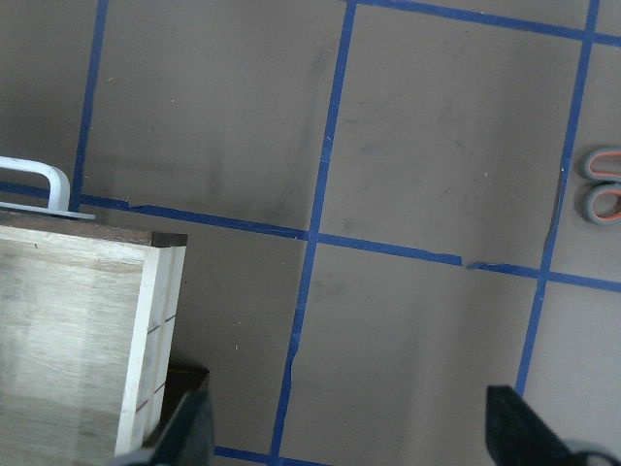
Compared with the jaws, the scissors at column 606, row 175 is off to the right.
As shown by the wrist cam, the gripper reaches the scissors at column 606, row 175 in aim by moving up.
